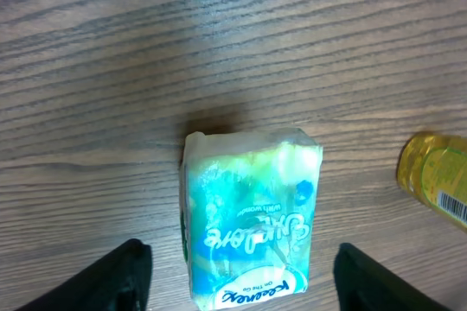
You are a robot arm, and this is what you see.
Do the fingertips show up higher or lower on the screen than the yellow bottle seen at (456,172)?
lower
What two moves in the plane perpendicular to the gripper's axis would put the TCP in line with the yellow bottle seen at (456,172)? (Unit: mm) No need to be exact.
right by 157 and down by 27
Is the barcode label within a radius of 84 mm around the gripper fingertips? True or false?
false
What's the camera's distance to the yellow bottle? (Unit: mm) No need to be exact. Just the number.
202
